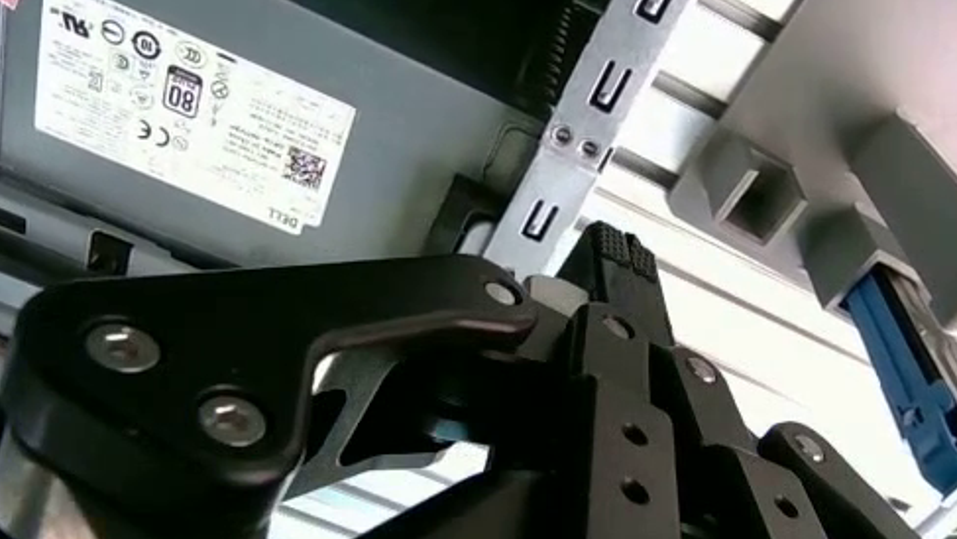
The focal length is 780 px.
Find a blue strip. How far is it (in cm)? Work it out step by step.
Pixel: (922, 402)
Edges: (886, 400), (932, 377)
Size in pixels = sqrt((932 - 886)^2 + (400 - 377)^2) = 51 px
Physical size: about 1.8 cm
Distance from the camera = focal length * physical size / size in pixels = 780 * 1.8 / 51 = 27.5 cm
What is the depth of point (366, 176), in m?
0.206
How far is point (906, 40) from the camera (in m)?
0.326
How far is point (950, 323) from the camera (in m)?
0.239
